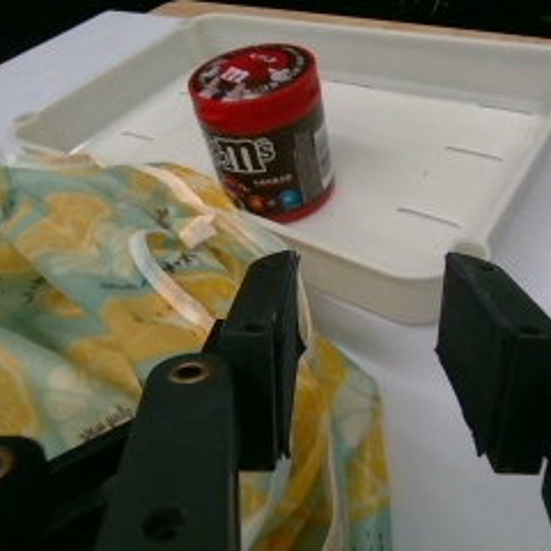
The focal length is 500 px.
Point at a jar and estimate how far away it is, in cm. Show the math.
Location: (265, 127)
Opposite edges: (209, 148), (323, 120)
Size in pixels = sqrt((323 - 209)**2 + (148 - 120)**2) = 117 px
True size ~ 5.8 cm
Depth = focal length * true size / size in pixels = 500 * 5.8 / 117 = 24.8 cm
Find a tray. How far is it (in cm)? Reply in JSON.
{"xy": [517, 79], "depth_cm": 31.7}
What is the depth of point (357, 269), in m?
0.20
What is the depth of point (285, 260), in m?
0.10
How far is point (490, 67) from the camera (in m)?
0.32
